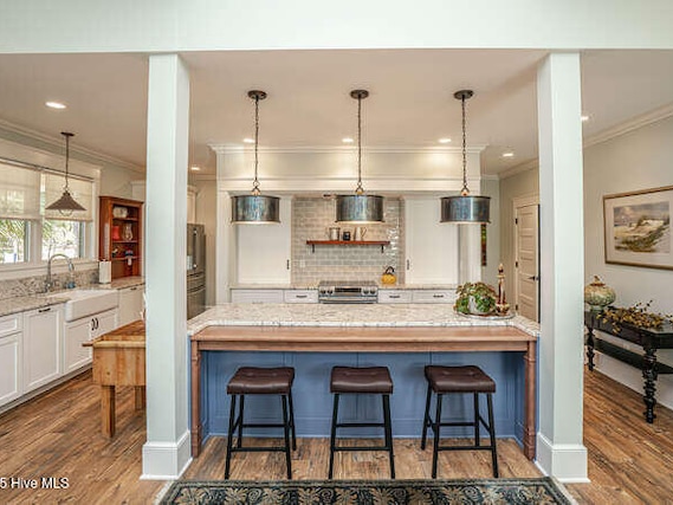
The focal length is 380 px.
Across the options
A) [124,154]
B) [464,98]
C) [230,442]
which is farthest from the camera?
[124,154]

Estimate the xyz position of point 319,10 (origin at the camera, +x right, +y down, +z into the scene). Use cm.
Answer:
(-10, -149, 232)

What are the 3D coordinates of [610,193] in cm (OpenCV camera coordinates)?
(292, -63, 401)

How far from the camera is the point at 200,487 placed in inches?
88.4

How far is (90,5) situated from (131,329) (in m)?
2.22

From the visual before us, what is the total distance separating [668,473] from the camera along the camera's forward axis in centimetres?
239

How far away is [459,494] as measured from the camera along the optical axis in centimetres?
218

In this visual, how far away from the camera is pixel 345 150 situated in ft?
14.8

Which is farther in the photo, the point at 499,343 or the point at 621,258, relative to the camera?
the point at 621,258

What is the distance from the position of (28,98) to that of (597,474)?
501 cm

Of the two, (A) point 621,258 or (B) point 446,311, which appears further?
(A) point 621,258

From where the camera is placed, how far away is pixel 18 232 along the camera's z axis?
160 inches

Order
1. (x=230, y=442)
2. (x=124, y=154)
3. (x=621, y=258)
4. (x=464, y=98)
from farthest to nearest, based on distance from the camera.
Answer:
(x=124, y=154), (x=621, y=258), (x=464, y=98), (x=230, y=442)

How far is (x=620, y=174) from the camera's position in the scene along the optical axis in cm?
389

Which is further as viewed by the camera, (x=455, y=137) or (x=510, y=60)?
(x=455, y=137)

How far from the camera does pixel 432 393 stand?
2.81m

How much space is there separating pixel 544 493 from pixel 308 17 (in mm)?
3149

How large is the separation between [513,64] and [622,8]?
65 cm

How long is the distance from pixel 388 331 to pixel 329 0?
2.17 metres

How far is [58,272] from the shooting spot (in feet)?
14.8

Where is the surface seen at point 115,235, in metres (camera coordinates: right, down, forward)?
(-3.15, -0.24, 5.42)

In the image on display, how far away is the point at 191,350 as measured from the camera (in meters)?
2.55

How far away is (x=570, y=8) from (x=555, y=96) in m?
0.53
